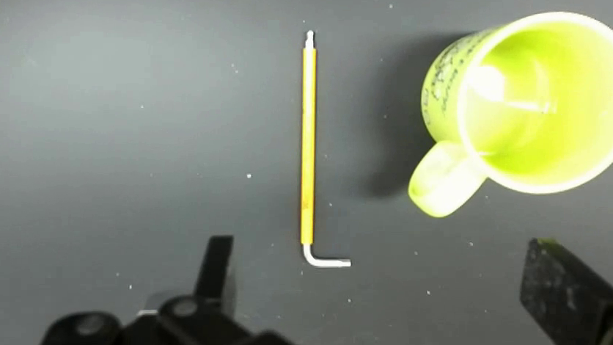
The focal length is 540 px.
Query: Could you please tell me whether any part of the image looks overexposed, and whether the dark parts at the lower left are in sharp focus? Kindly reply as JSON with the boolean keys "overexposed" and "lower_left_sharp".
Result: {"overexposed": true, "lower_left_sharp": false}
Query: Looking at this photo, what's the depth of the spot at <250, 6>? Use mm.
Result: 352 mm from the camera.
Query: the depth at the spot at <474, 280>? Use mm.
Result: I'd estimate 383 mm.
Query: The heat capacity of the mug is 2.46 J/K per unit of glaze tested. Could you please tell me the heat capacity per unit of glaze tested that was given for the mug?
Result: The value given for the mug is 2.46 J/K per unit of glaze tested.
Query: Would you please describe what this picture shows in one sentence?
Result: An L-shaped key with a yellow-orange sleeve lies on a dark grey surface beside a bright yellow-green mug, with blurry dark gripper parts at the lower edges.
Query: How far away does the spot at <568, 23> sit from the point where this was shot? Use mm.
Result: The camera is 267 mm from the spot at <568, 23>.
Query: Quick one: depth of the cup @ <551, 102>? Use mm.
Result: The depth is 341 mm.
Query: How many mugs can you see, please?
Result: Just one mug.
